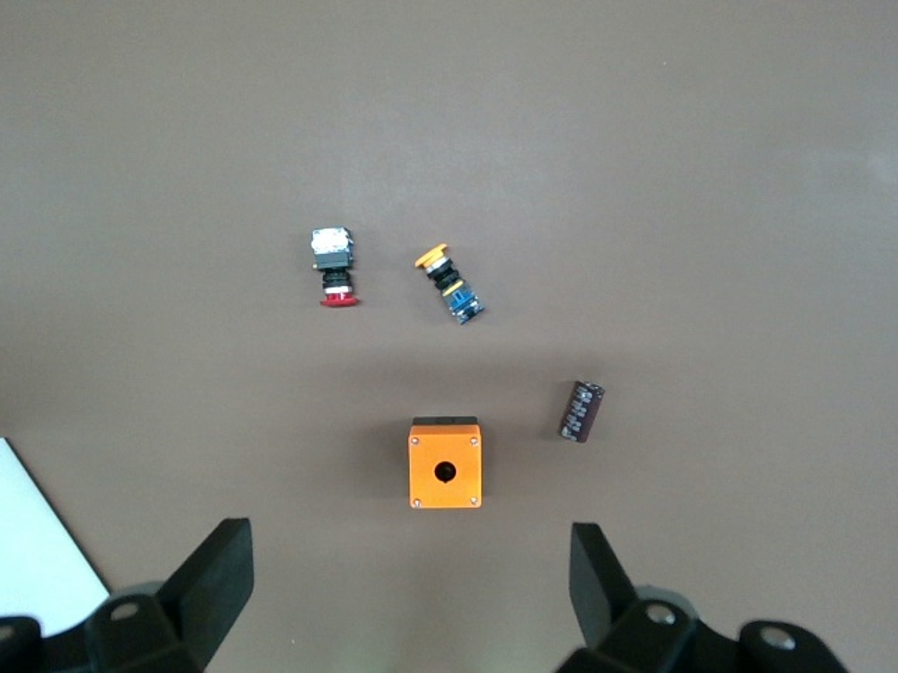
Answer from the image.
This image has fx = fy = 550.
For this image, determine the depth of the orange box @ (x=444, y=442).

0.543 m.

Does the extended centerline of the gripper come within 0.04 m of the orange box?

No.

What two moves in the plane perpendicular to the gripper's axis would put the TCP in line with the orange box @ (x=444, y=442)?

0.006 m right, then 0.088 m down.

